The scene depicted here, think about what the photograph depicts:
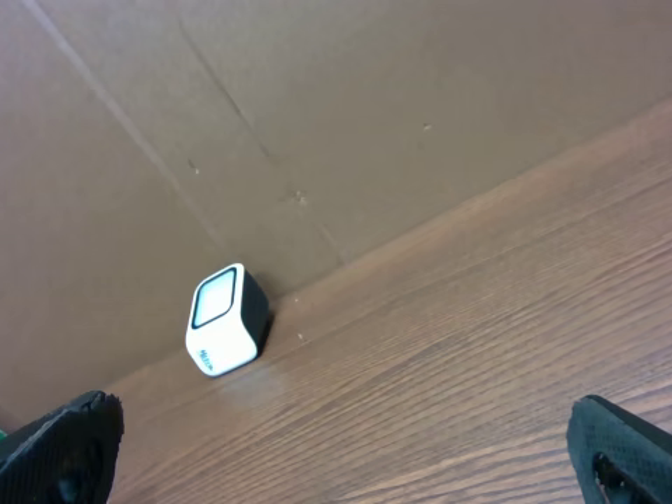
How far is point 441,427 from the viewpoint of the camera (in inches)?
12.74

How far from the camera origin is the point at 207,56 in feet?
1.829

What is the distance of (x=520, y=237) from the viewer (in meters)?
0.462

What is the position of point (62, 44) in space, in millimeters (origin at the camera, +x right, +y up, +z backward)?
(-339, 258, -571)

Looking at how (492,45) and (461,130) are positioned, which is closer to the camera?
(492,45)

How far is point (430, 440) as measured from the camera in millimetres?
319

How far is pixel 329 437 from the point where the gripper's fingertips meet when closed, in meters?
0.313

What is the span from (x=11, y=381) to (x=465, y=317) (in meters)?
0.900

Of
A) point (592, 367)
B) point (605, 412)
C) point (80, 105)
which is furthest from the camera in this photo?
point (80, 105)

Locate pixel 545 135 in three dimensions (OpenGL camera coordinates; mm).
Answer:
(261, 146, -553)

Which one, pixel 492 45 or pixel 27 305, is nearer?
pixel 492 45

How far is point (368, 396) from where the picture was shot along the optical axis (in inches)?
15.60

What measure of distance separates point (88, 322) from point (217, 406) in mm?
383

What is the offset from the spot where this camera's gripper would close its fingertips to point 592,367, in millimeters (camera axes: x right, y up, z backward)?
(166, -42, -197)

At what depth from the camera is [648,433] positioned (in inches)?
2.89

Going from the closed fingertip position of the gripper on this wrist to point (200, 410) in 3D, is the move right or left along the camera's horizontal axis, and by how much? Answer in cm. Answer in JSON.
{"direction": "left", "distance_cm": 16.4}

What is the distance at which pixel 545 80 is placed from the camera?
0.525 m

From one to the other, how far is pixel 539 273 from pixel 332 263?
1.090ft

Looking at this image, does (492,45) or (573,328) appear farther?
(492,45)

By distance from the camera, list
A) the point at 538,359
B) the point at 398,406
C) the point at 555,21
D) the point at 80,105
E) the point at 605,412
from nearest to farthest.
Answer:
the point at 605,412 → the point at 538,359 → the point at 398,406 → the point at 555,21 → the point at 80,105

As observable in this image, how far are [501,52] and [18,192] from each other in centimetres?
69.4

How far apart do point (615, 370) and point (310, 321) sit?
36.6 centimetres

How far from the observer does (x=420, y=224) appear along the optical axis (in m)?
0.627

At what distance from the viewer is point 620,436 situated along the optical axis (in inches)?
3.06

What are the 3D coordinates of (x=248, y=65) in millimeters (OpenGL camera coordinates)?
(-106, 228, -556)

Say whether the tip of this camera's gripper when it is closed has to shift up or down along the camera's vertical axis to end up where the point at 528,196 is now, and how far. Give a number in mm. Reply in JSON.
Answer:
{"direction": "up", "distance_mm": 99}

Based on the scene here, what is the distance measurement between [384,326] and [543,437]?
217mm
